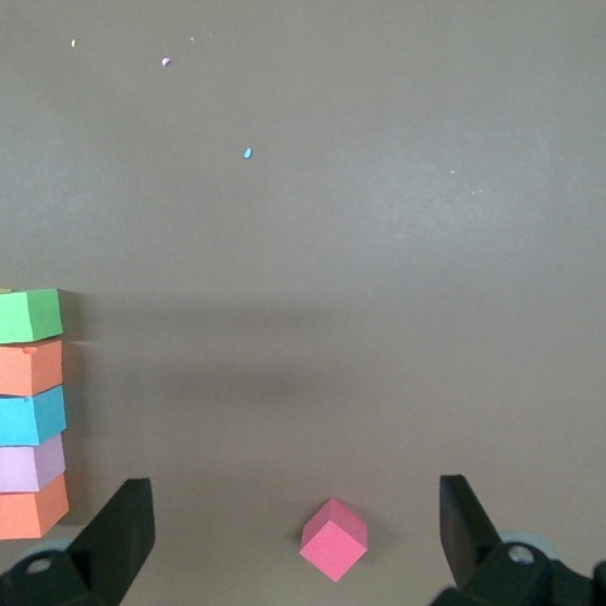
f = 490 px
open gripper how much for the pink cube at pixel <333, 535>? 3.0 inches
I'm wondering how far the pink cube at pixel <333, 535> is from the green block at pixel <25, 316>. 17.8 inches
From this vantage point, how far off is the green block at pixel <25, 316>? 22.5 inches
